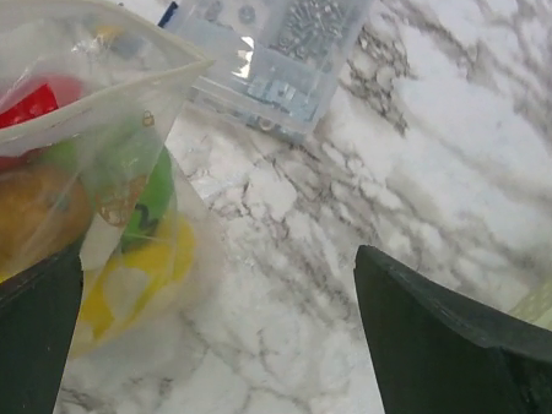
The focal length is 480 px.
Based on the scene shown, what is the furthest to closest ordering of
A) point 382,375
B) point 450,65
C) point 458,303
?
point 450,65 → point 382,375 → point 458,303

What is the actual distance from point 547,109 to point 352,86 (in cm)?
16.5

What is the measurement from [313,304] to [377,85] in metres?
0.190

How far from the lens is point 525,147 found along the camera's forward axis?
0.404 metres

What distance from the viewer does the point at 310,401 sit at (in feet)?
1.074

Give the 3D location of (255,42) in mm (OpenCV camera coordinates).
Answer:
(-17, -138, 399)

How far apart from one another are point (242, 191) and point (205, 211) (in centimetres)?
3.2

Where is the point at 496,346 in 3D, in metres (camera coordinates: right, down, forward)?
(0.033, 0.021, 0.075)

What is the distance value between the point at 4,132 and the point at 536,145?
394 millimetres

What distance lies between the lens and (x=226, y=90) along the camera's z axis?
1.153 feet

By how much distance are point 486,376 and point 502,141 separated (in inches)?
14.58

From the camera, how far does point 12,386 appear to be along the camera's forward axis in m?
0.098

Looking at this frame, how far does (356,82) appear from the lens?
405 millimetres

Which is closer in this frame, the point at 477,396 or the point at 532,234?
the point at 477,396

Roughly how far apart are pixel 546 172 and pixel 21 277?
15.79 inches

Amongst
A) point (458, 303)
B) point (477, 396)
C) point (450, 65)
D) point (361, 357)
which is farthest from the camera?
point (450, 65)

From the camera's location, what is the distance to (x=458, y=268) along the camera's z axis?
36.6cm

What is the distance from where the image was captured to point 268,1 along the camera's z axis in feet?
1.356

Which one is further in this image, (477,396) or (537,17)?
(537,17)

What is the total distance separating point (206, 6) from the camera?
402 millimetres

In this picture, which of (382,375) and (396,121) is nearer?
(382,375)

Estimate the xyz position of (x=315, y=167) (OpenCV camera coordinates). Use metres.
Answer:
(0.030, -0.031, 0.379)

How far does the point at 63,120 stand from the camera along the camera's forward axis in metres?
0.172
